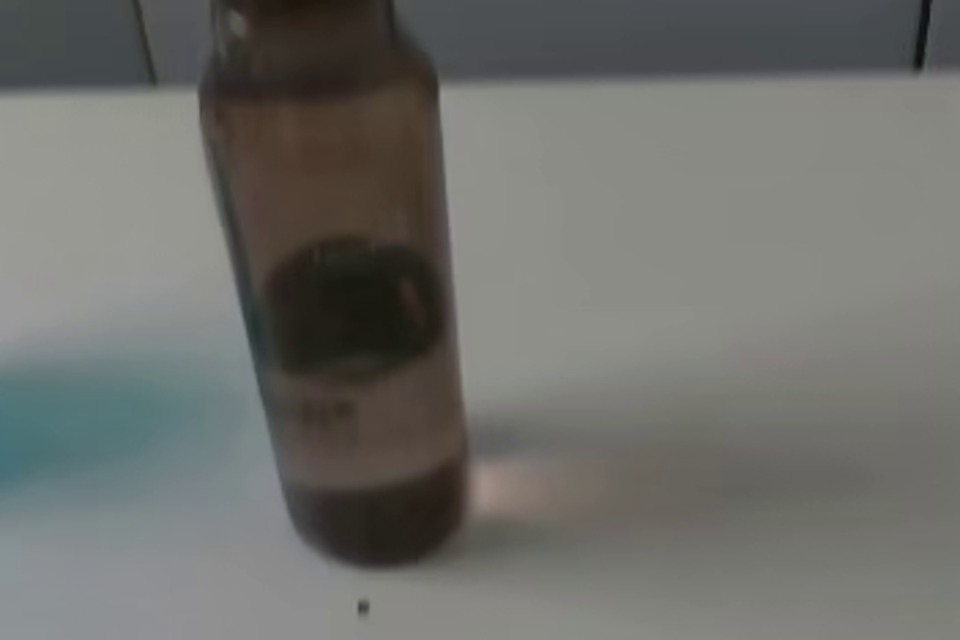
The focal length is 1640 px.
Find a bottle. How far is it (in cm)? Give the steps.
Pixel: (332, 236)
Endpoints: (226, 231), (446, 212)
Apparent size = √((446 − 226)² + (231 − 212)²) = 221 px
True size ≈ 6.1 cm
Depth = focal length × true size ÷ apparent size = 1640 × 6.1 ÷ 221 = 45.3 cm
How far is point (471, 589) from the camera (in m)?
0.522
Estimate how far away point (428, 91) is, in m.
0.435
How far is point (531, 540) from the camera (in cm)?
53.3
